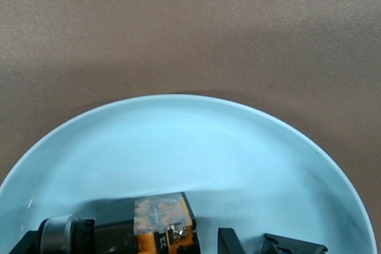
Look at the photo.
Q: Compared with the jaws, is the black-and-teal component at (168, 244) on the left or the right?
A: right
